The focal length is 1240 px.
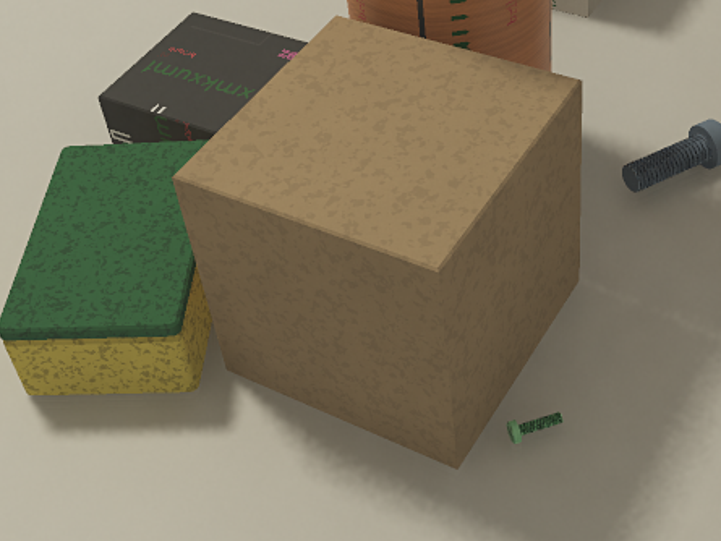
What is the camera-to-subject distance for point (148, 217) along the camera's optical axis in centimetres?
45.5

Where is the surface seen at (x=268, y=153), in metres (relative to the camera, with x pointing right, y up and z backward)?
(-0.029, 0.036, -0.384)

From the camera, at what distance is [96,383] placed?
17.32 inches

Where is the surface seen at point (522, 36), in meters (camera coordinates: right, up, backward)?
(0.058, 0.083, -0.438)

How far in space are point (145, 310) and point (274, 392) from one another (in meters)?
0.05

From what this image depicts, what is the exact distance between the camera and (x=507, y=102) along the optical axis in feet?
1.27

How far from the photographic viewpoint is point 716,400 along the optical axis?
415 millimetres

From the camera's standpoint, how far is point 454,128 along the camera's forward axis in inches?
15.04

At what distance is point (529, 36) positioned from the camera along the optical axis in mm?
441

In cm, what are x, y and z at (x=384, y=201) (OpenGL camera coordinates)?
(0.7, 2.0, -36.2)

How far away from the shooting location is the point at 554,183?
0.40 metres

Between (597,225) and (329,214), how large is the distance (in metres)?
0.15

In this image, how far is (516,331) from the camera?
41.4 cm

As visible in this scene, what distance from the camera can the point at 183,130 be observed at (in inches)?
19.91
